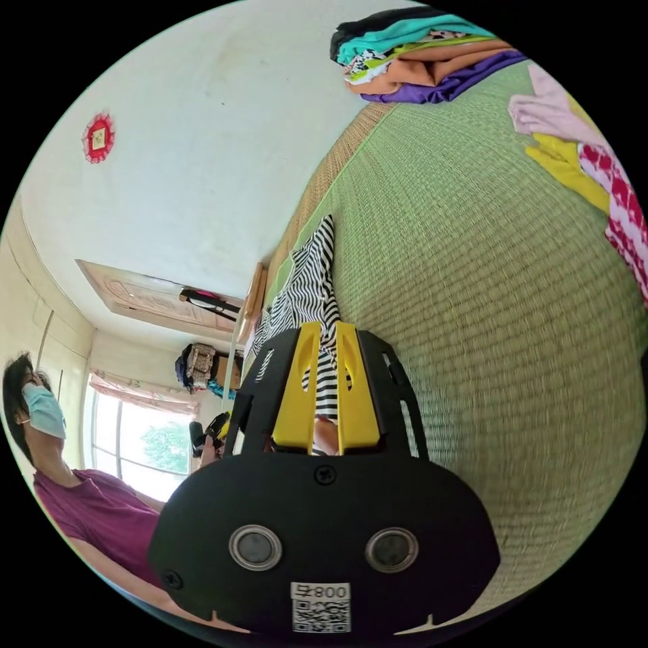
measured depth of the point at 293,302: 41.7 centimetres
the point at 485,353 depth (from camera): 8.6 centimetres
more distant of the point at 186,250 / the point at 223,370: The point at 223,370
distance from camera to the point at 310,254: 37.5 centimetres
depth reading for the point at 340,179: 34.8 centimetres
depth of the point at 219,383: 241.1 centimetres
